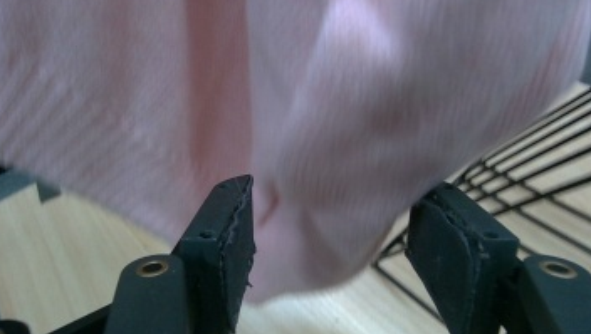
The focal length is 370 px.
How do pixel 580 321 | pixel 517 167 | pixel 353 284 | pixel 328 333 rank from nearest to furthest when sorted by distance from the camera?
pixel 580 321
pixel 328 333
pixel 353 284
pixel 517 167

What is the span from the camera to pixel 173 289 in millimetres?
61

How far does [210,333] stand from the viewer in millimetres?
73

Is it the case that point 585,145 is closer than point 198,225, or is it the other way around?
point 198,225

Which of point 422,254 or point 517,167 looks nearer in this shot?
point 422,254

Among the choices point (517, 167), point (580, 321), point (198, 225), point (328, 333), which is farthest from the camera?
point (517, 167)

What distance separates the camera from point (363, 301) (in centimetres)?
27.0

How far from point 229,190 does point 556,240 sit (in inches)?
11.90

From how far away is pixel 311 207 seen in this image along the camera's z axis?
0.094m

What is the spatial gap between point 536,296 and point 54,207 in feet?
1.384

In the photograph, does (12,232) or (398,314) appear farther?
(12,232)

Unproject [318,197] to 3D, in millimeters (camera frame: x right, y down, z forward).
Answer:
(6, 8, 92)

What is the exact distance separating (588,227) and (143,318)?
0.356 meters

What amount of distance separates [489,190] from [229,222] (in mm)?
313

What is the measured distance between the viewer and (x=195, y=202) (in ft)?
0.526

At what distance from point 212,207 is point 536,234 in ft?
0.992

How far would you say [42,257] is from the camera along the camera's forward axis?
0.329 meters

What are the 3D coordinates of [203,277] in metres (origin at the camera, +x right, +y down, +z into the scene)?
(-0.018, 0.022, 0.071)

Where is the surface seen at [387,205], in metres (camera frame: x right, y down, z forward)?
(0.023, 0.010, 0.089)

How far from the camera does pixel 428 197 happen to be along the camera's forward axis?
0.090 m

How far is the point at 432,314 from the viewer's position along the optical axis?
0.843 ft

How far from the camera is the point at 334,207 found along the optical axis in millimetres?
92

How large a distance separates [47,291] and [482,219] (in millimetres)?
349
